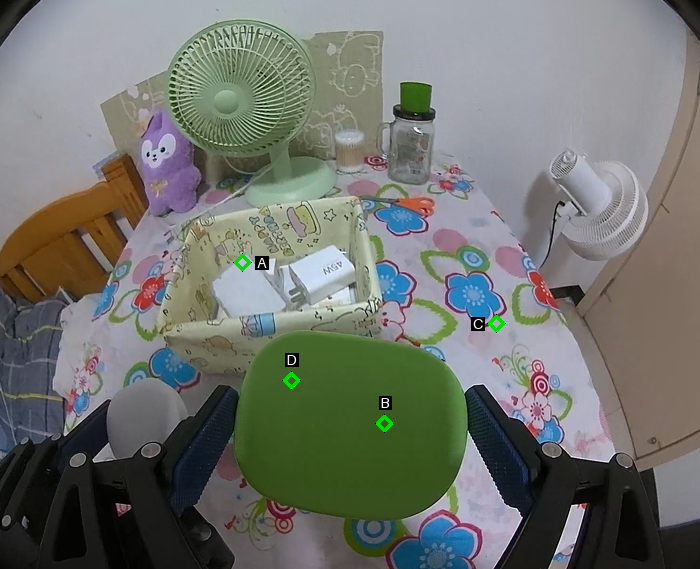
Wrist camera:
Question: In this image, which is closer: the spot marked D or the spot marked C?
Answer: spot marked D

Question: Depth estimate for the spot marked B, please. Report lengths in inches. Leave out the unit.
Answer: 4

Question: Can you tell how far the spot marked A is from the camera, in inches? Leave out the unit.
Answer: 11

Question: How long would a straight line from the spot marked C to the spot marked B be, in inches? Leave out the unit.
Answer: 11

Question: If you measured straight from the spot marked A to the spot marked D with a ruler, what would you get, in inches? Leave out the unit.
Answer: 8

